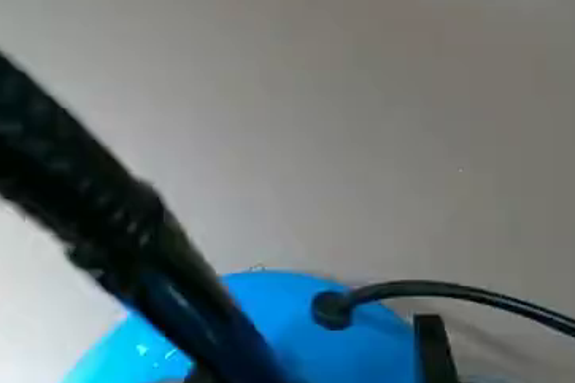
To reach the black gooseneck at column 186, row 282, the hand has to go left.
